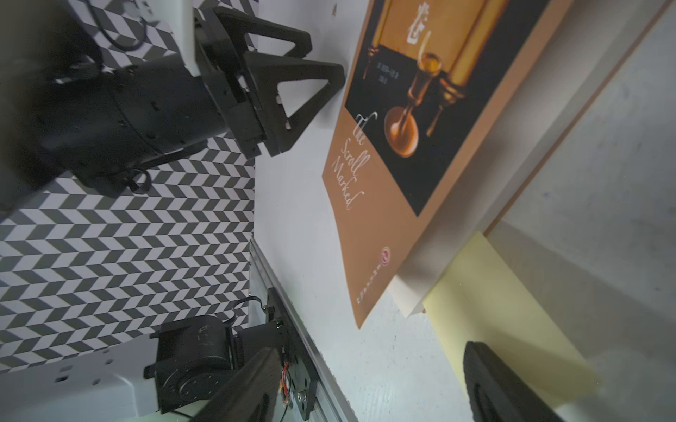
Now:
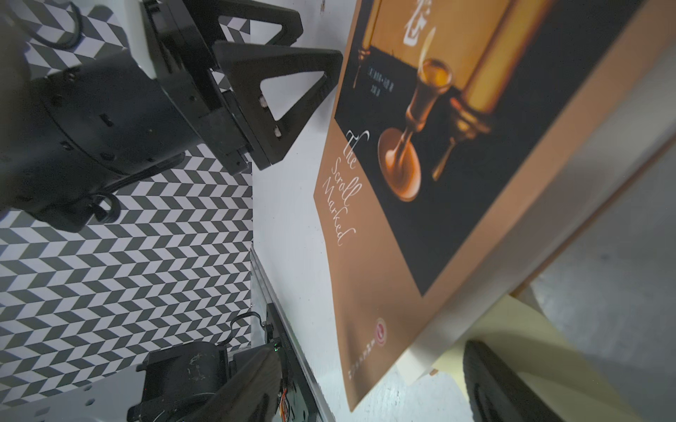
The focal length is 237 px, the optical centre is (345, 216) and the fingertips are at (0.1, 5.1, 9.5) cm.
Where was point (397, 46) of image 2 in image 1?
[402, 44]
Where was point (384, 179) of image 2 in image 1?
[389, 145]
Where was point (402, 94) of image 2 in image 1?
[405, 80]
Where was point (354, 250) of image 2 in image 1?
[362, 210]
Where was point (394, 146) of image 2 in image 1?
[398, 119]
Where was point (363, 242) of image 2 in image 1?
[371, 200]
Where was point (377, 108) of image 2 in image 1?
[384, 93]
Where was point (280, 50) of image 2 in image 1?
[294, 60]
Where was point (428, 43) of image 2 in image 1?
[425, 42]
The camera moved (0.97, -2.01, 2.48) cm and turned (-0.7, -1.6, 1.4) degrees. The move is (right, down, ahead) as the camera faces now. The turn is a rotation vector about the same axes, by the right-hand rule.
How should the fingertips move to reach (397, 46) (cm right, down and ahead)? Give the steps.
Match in image 1: (402, 44)
Lens distortion: small
Without the rotation = (402, 44) rotated by (0.7, 1.6, -1.4) degrees = (405, 37)
Disparity in y = 37 - 46 = -9 px, too small to triangulate
Depth by eye: about 9.4 cm
Right of the camera: about 2.1 cm
Down from the camera: about -6.3 cm
Offset = (right, down, depth) - fingertips = (2.1, -6.3, 9.4) - (0.1, 5.1, 9.5) = (2.0, -11.4, -0.1) cm
Between the fingers? no
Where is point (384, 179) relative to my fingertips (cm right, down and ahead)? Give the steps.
Match in image 1: (389, 145)
Lens distortion: small, but non-square pixels can throw off triangulation
Depth by eye: about 10.3 cm
Right of the camera = (x - centre x) * depth / focal length = (384 - 345) * 10.3 / 237 = 1.7 cm
Down from the camera = (y - centre y) * depth / focal length = (179 - 216) * 10.3 / 237 = -1.6 cm
Offset = (right, down, depth) - fingertips = (1.7, -1.6, 10.3) - (0.1, 5.1, 9.5) = (1.6, -6.7, 0.8) cm
Between the fingers? no
